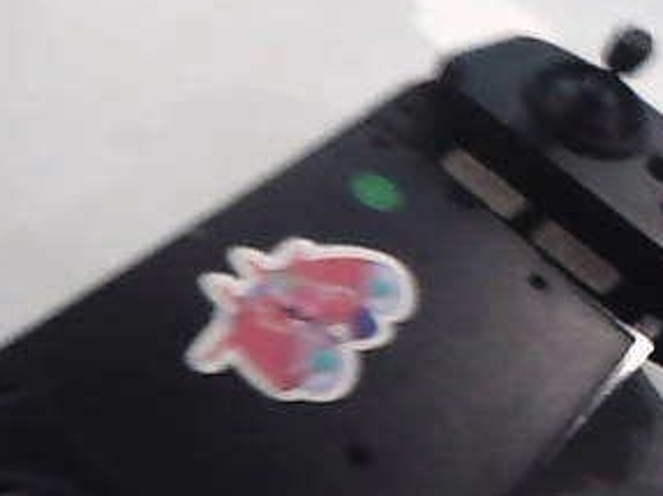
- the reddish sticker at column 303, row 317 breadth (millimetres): 37
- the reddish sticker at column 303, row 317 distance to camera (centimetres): 20.1
